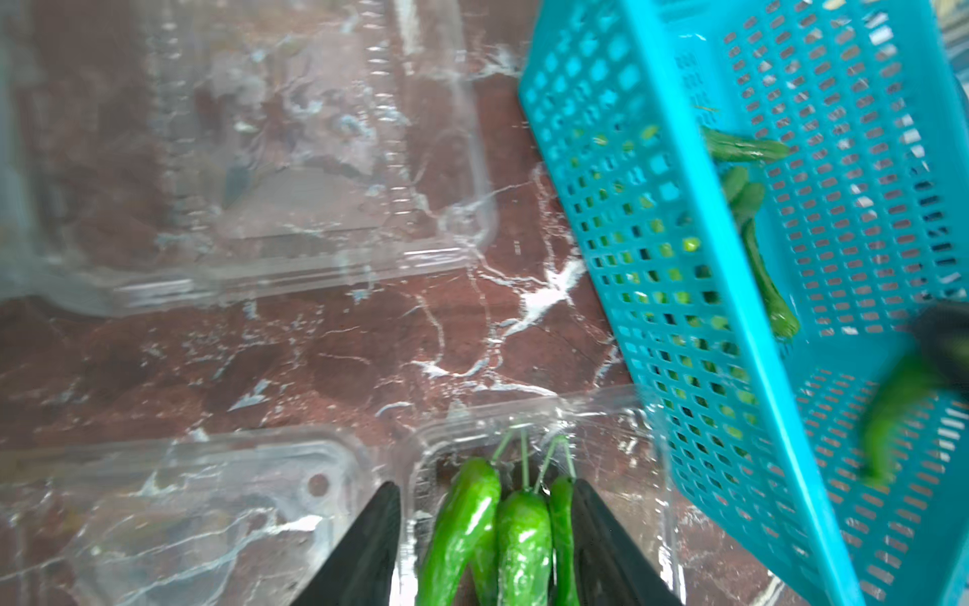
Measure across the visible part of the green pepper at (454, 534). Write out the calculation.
Actual span ≈ 2.1 cm
Opposite edges: (435, 525), (478, 545)
Span in the image = √((478 − 435)² + (545 − 525)²) = 47 px
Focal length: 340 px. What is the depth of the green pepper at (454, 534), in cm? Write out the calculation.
Depth = focal length × actual span ÷ span in the image = 340 × 2.1 ÷ 47 = 15.2 cm
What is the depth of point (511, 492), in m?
0.189
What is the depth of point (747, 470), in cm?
15.7
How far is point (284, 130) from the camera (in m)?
0.159
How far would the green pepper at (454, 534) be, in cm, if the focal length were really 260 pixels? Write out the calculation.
Depth = focal length × actual span ÷ span in the image = 260 × 2.1 ÷ 47 = 11.6 cm
